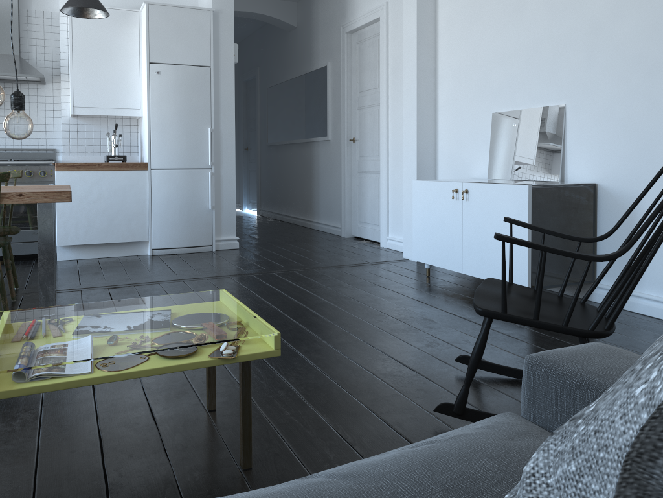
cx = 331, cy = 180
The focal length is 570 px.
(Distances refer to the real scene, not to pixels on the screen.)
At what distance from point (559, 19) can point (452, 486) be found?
3537 mm

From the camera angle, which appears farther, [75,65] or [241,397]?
[75,65]

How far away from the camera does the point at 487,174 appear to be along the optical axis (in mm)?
4420

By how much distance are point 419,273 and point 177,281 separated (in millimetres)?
1849

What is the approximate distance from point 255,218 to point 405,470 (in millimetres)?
8144

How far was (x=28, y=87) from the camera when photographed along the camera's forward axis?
5.65m

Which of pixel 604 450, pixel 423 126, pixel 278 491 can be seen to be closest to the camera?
pixel 604 450

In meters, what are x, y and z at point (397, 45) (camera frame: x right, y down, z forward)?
(0.64, -1.32, 5.58)

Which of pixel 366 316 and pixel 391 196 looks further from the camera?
pixel 391 196

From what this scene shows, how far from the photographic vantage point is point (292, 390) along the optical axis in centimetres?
216

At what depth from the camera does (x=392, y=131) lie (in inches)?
224

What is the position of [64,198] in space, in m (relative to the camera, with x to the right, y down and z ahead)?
(-1.46, 0.10, 3.11)

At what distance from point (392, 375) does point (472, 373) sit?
0.52 metres

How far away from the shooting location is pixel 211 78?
5575mm

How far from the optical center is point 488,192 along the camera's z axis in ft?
11.7

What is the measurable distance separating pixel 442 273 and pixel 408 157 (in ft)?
3.72

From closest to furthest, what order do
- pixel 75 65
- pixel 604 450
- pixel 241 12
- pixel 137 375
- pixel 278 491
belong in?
1. pixel 604 450
2. pixel 278 491
3. pixel 137 375
4. pixel 75 65
5. pixel 241 12

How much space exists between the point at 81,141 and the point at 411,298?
12.7 feet

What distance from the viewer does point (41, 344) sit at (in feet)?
20.8

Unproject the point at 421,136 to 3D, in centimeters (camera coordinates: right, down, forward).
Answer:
(79, -39, 496)

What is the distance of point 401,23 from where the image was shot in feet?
18.0

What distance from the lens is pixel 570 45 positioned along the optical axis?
3.67m
